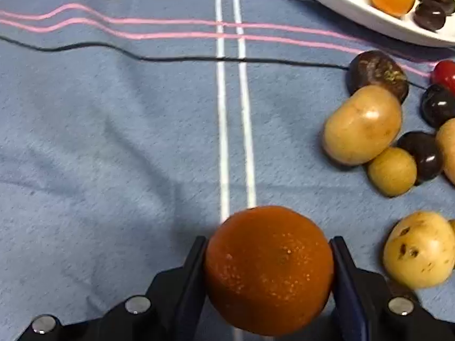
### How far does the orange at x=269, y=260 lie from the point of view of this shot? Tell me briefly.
About 9.4 centimeters.

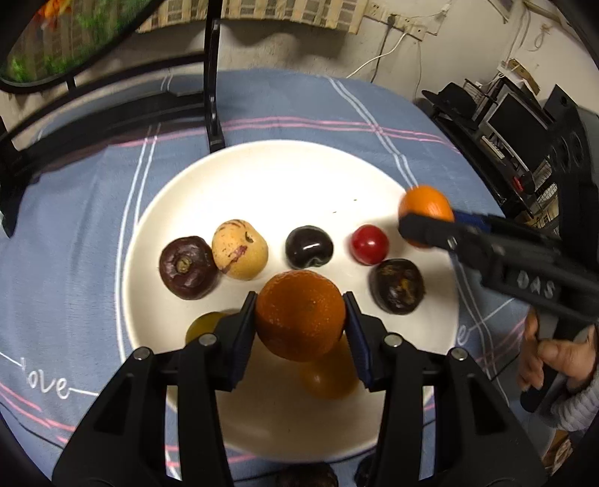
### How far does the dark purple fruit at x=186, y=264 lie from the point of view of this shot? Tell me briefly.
About 13.4 centimeters.

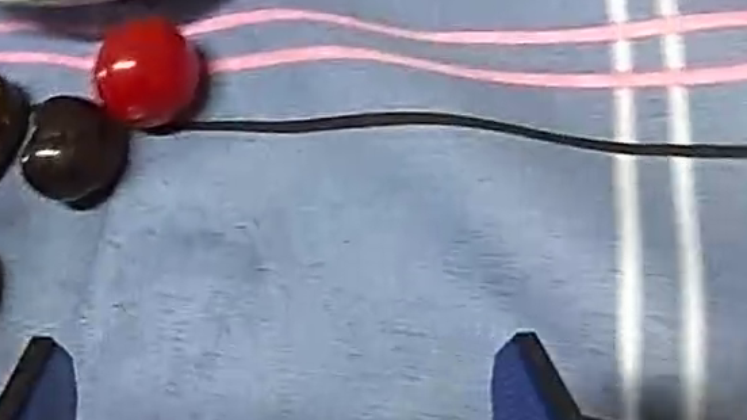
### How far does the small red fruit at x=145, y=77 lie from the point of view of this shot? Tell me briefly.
About 23.1 centimeters.

